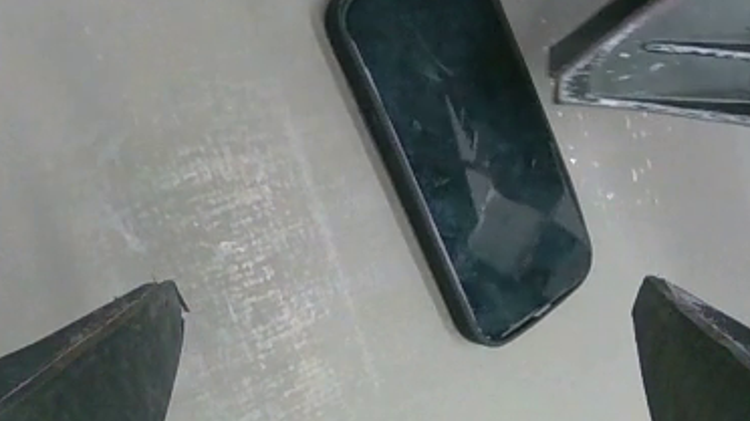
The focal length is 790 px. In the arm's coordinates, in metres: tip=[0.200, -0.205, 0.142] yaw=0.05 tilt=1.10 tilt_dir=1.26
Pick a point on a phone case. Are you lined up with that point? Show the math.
Phone case: at (359, 79)
Where the gripper would land if it went straight down: (186, 300)
Gap right in the picture ≈ 0.058 m
Gap up in the picture ≈ 0.079 m
Picture right, in the arm's axes = (cos(yaw), sin(yaw)) = (cos(0.05), sin(0.05)) = (0.999, 0.050)
Picture up, in the arm's axes = (-sin(yaw), cos(yaw)) = (-0.050, 0.999)
Move = gap right × picture right + gap up × picture up = 0.058 × (0.999, 0.050) + 0.079 × (-0.050, 0.999) = (0.054, 0.082) m
New position = tip + move = (0.200, -0.205) + (0.054, 0.082) = (0.254, -0.123) m
Distance to move = √(0.054² + 0.082²) = 0.098 m
Lined up (within 0.02 m)? 0.098 ≥ 0.02, so no
